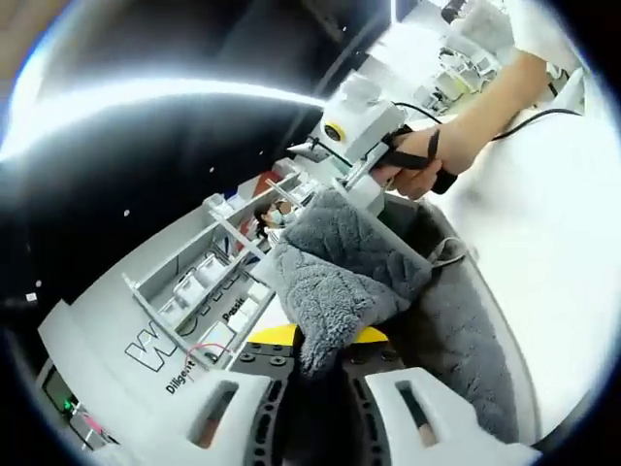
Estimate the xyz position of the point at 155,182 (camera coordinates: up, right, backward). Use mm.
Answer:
(649, -2037, -1995)

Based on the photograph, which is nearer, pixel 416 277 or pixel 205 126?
pixel 416 277

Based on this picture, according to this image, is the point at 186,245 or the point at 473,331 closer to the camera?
the point at 473,331

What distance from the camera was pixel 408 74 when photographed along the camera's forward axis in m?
3.730

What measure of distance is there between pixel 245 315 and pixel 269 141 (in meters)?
3.566

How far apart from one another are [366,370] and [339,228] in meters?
0.104

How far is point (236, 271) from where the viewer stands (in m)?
2.887

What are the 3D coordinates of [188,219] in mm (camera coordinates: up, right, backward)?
(212, -2091, -2957)

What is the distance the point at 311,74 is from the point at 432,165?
15.219 feet

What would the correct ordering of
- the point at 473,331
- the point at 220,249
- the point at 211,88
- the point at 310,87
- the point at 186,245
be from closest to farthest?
the point at 473,331 < the point at 211,88 < the point at 186,245 < the point at 220,249 < the point at 310,87

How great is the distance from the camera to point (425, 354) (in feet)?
0.366

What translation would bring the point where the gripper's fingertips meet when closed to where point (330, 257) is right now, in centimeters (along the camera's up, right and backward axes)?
(3.2, 1.4, -2.7)

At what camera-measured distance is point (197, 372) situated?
5.455 feet

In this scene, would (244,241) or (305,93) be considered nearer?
(244,241)

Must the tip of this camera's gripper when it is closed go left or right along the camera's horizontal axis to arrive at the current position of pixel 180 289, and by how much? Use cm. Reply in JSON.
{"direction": "left", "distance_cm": 134.0}

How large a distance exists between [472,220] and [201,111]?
9.277ft

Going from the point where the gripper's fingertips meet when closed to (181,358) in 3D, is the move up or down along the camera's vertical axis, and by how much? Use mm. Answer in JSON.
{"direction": "down", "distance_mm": 1402}

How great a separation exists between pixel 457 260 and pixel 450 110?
17.082 ft

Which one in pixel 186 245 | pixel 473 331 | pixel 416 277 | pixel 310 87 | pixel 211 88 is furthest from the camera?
pixel 310 87

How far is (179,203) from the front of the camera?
2699 millimetres

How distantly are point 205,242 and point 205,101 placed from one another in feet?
6.174

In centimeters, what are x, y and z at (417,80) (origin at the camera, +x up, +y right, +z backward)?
(393.2, 266.2, -369.5)

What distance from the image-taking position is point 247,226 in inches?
139.52

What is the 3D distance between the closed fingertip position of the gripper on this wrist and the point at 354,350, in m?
0.053

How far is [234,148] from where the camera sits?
3189mm

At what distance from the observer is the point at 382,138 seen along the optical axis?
17.4 cm

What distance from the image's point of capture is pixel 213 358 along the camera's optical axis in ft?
5.453
